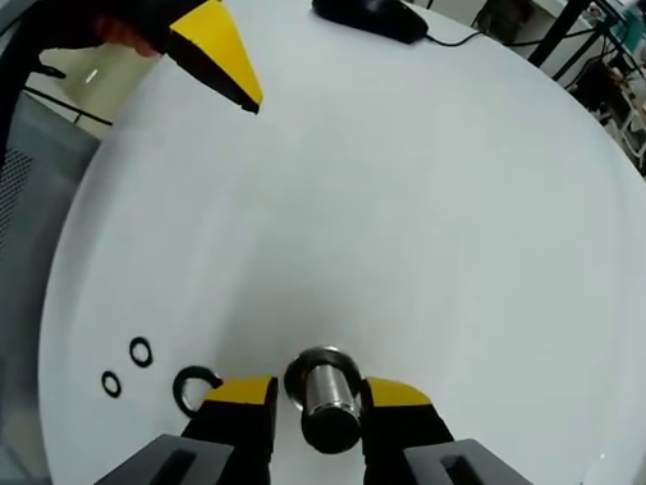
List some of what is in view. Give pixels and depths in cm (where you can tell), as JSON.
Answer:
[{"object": "black mouse", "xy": [369, 10]}, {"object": "large bolt", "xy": [326, 399], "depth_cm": 7.4}]

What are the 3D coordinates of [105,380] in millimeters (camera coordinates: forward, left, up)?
(118, 143, -89)

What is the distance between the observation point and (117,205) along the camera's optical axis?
14.5cm

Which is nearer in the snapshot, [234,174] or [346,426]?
[346,426]

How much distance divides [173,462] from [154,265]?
0.403ft

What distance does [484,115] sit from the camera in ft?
0.575

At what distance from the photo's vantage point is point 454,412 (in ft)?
0.411

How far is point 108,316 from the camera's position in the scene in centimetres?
12.8

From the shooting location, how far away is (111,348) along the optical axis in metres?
0.124

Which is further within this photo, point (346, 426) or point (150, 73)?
point (150, 73)

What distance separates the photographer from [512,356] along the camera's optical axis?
0.440 feet

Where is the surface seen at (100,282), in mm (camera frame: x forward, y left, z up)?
(133, 146, -23)

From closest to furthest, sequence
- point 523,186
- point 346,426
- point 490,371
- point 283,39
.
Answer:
point 346,426 → point 490,371 → point 523,186 → point 283,39

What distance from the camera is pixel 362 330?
0.135 m

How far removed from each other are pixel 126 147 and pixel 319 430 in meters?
0.215

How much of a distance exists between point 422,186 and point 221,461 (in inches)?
6.43

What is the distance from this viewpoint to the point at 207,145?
156 millimetres

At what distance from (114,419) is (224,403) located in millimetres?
130
